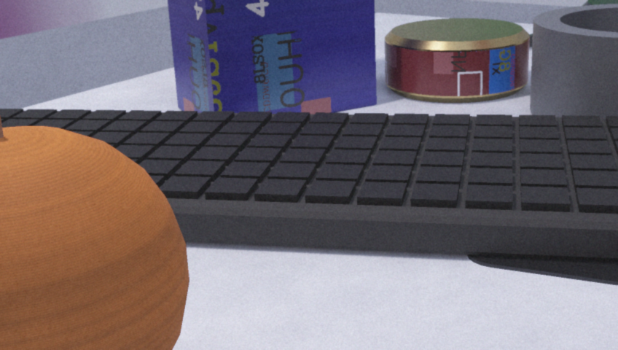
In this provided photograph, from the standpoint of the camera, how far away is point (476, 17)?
4.886 meters

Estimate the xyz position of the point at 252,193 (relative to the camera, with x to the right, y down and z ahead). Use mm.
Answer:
(-21, 7, 331)

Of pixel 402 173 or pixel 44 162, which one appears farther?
pixel 402 173

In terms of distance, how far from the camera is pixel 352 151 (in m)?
0.364

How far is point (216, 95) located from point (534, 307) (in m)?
0.235

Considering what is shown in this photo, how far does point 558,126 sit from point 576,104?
0.128 feet

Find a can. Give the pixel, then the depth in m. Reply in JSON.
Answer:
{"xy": [457, 60], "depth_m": 0.486}

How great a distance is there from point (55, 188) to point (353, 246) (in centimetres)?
14.2

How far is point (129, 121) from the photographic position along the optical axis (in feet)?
1.393

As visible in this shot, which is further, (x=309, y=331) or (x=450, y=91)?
(x=450, y=91)

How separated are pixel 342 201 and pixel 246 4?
0.171 metres

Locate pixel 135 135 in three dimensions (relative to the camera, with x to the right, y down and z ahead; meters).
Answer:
(-0.079, -0.018, 0.400)

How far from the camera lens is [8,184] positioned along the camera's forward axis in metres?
0.187

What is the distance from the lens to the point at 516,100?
0.498 meters

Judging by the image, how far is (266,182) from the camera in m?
0.333

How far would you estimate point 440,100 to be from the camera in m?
0.499

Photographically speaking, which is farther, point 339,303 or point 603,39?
point 603,39

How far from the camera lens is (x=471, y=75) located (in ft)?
1.603
